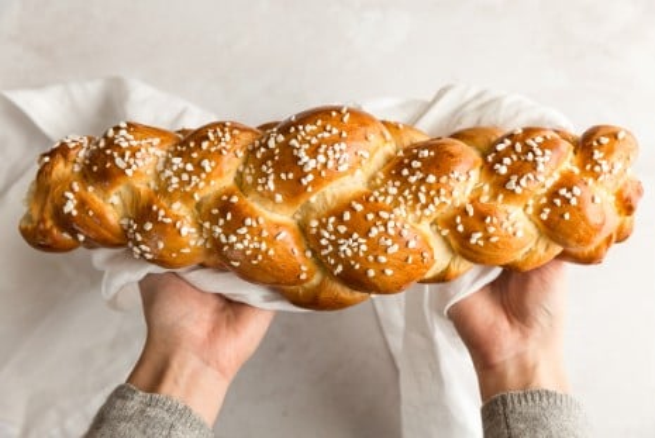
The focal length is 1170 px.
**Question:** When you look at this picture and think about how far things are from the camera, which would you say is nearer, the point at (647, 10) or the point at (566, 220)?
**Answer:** The point at (566, 220)

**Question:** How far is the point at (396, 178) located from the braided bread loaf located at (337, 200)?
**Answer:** 38 millimetres

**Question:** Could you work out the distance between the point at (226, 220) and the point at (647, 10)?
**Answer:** 392 millimetres

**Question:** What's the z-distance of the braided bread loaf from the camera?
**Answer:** 703 millimetres

